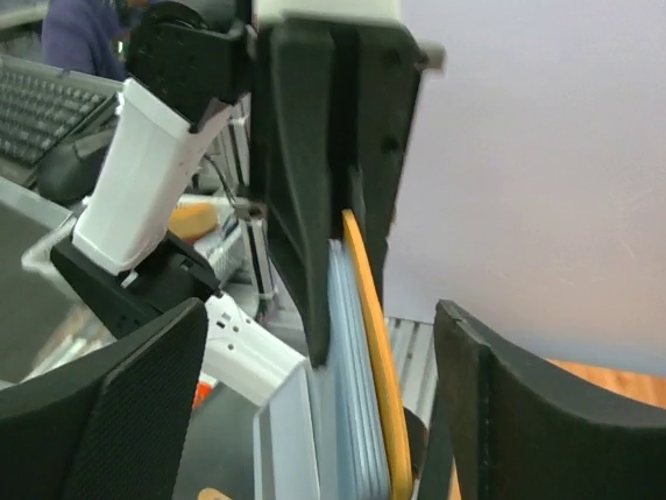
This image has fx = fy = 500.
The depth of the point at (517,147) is 59.8 cm.
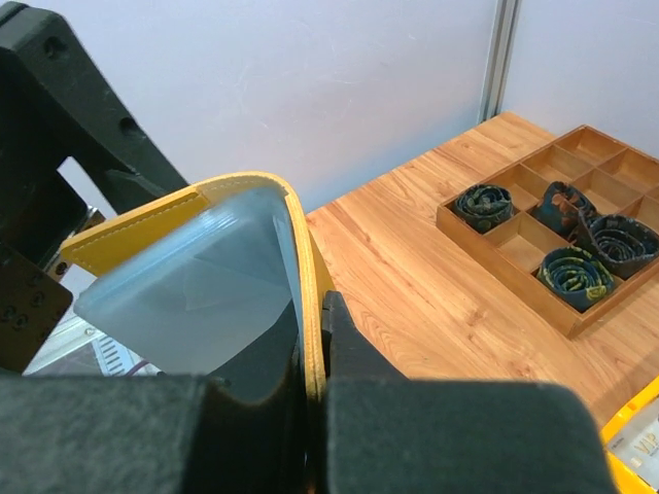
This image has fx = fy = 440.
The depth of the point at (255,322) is 18.0 cm.
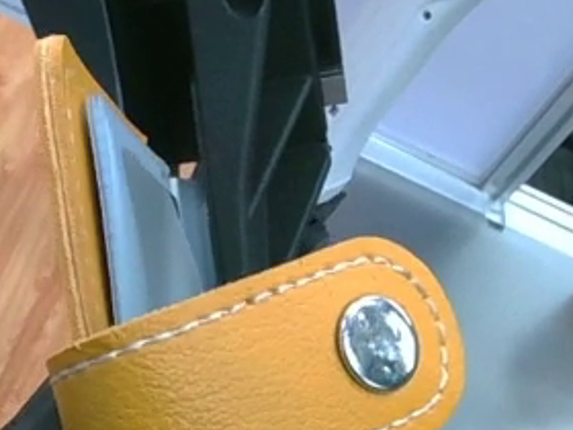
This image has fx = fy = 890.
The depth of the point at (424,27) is 56.9 cm.
